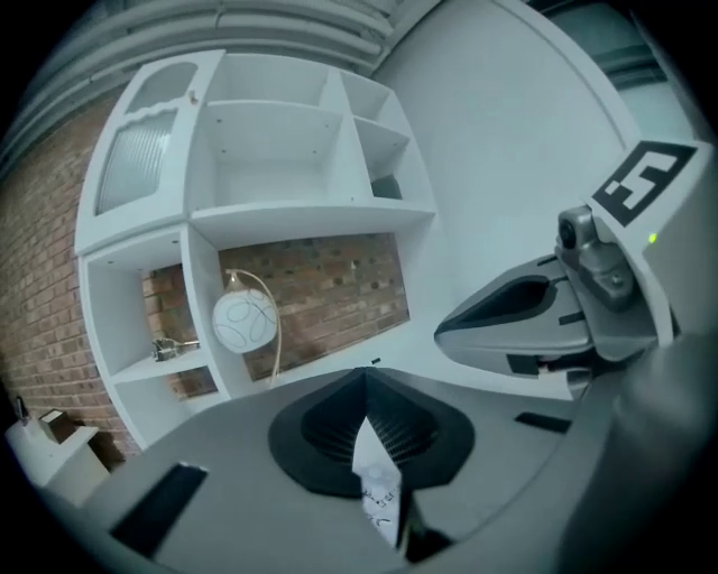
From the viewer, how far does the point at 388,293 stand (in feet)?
2.588

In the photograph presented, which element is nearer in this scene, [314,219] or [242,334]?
[242,334]

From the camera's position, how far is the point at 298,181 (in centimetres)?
54.1

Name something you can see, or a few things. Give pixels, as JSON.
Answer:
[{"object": "book", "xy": [378, 485]}]

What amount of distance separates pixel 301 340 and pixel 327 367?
0.136 metres

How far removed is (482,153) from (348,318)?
955 mm

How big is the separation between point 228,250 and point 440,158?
3.381 ft

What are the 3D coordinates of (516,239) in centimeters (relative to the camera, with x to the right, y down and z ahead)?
(65.1, -18.8, 54.8)

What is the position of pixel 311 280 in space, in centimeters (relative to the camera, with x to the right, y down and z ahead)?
(-18.2, -1.3, 61.5)

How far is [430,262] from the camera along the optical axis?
2.030ft

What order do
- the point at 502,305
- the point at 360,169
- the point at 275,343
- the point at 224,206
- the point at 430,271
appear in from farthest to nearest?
the point at 430,271 > the point at 275,343 > the point at 360,169 > the point at 224,206 > the point at 502,305

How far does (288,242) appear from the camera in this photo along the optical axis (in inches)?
22.73

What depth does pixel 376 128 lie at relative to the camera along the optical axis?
447 mm

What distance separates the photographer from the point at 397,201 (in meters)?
0.445

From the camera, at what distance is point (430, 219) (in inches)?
22.49

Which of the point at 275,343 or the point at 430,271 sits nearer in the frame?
the point at 275,343

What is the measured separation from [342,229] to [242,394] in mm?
540

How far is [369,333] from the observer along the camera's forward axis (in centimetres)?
72.8
